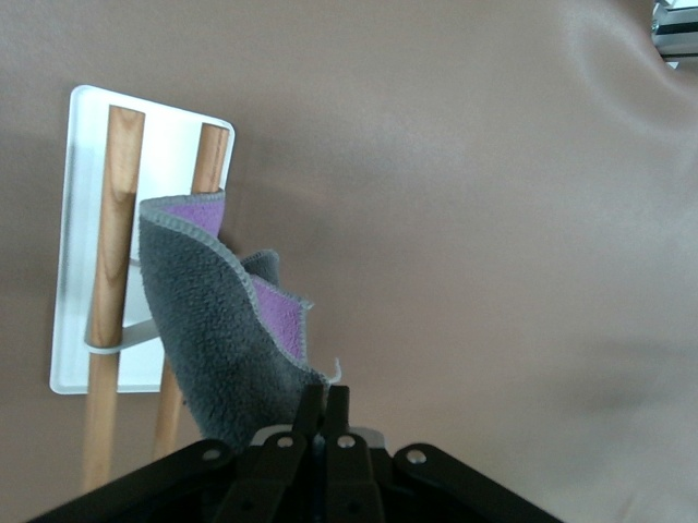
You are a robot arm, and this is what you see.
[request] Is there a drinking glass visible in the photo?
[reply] No, there is no drinking glass visible in the photo.
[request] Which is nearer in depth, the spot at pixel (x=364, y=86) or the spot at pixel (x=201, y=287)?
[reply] the spot at pixel (x=201, y=287)
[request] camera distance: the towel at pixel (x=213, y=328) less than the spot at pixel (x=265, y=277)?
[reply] yes
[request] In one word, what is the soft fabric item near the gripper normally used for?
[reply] Cleaning
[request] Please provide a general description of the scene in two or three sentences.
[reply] A black gripper at the bottom of the view is next to a grey and purple cloth, which is at a wooden rod. Two wooden rods stand over a white rectangular base on a plain brownish surface. A metallic object is partly visible in the upper right corner.
